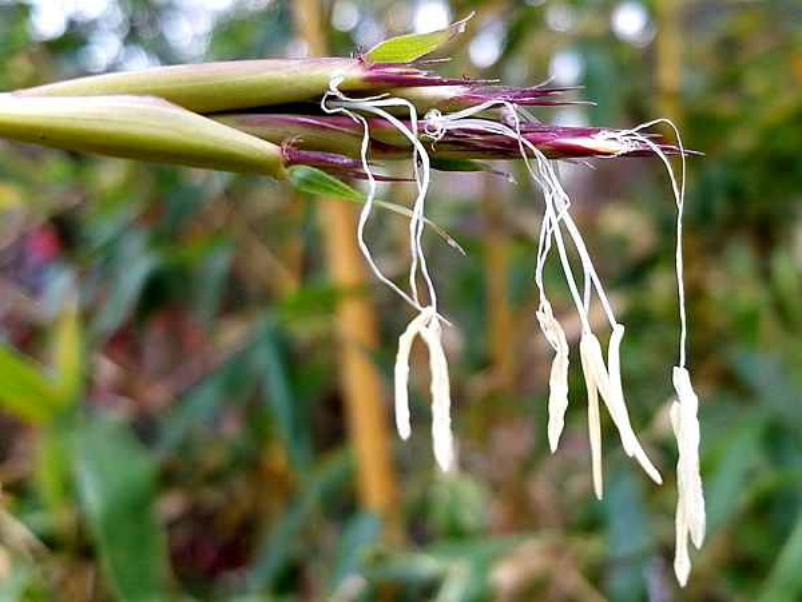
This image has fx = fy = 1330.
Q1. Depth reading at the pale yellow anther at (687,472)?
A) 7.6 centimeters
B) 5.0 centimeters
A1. A) 7.6 centimeters

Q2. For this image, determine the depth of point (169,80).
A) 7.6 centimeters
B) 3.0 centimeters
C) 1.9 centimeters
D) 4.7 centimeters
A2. A) 7.6 centimeters

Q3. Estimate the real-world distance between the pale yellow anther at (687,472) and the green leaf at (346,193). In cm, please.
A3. 2.5 centimeters

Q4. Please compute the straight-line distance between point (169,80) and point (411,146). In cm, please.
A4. 1.4 centimeters

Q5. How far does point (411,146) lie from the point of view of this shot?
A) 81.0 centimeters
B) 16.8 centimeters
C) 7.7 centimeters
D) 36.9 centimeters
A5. C) 7.7 centimeters

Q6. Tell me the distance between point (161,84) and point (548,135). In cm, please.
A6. 2.2 centimeters

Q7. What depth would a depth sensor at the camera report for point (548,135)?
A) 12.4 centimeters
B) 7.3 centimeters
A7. B) 7.3 centimeters

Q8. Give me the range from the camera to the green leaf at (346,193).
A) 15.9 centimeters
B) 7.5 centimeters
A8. B) 7.5 centimeters

